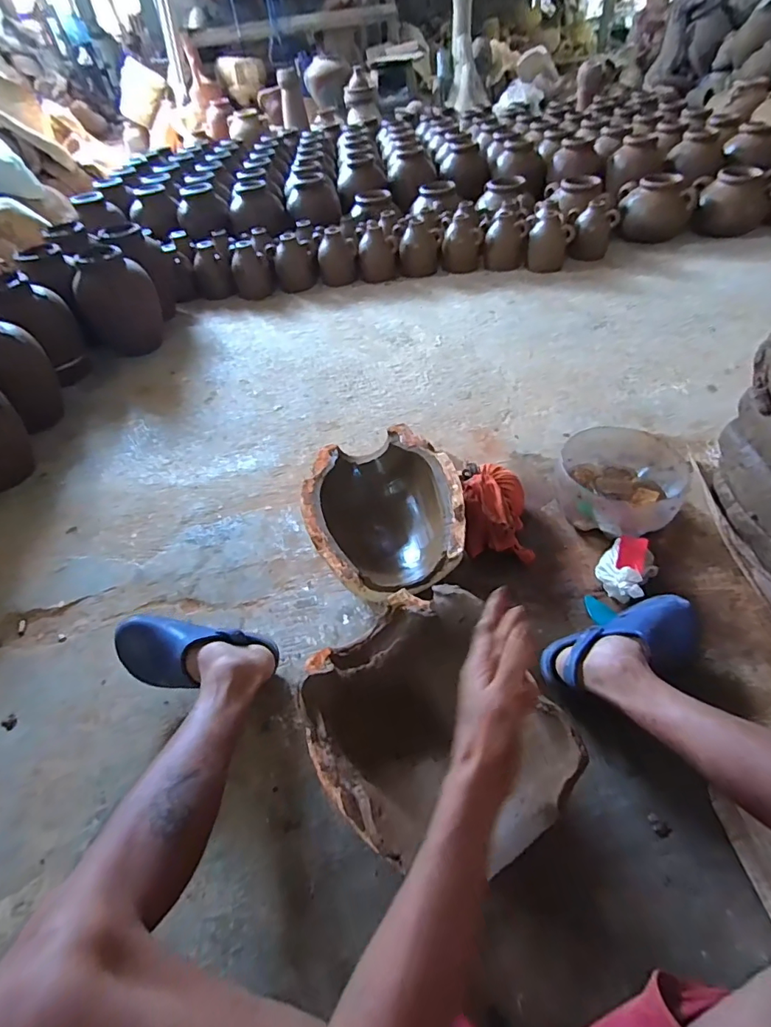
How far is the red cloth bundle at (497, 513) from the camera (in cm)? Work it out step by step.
Edges: (493, 463), (499, 552)
Actual size ≈ 18.3 cm
Size in the image = √((499 − 493)² + (552 − 463)²) = 89 px
Focal length ≈ 470 px
Distance = focal length × actual size ÷ size in the image = 470 × 18.3 ÷ 89 = 96.6 cm
